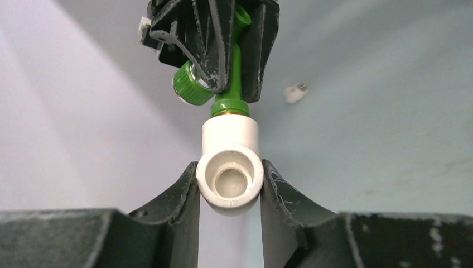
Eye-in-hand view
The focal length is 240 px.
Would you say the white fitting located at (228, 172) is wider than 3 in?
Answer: Nope
